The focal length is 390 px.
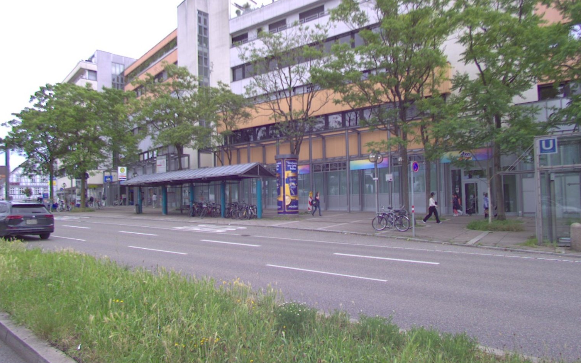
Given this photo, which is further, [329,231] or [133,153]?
[133,153]

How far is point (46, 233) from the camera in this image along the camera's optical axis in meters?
13.5

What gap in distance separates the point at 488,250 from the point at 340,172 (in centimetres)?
2103

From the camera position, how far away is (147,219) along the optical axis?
28.2 m

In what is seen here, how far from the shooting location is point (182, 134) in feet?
94.4

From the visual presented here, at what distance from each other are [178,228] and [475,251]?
50.9 ft

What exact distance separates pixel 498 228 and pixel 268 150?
2374 centimetres

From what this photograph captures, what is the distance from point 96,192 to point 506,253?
63.6 meters

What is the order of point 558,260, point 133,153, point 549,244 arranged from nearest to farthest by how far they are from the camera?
point 558,260 < point 549,244 < point 133,153

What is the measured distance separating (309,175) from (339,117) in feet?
24.9

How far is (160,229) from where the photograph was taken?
21.4 meters

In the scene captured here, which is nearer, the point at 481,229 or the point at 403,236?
the point at 403,236

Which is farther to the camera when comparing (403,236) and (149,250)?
(403,236)

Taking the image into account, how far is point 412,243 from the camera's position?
14366 millimetres

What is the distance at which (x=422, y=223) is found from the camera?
21577mm

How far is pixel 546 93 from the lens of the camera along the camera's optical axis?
3012 cm

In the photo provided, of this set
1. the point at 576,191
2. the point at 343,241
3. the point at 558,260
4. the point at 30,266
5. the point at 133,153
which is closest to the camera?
the point at 30,266

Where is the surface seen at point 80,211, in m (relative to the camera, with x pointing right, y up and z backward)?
(-20.79, -2.84, -37.83)

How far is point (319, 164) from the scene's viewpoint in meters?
31.3

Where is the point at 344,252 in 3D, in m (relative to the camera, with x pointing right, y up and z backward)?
(1.66, -2.12, -11.71)

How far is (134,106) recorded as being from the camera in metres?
34.0

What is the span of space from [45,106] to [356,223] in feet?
122

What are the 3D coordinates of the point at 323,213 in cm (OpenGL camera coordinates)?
(268, -249, -3080)
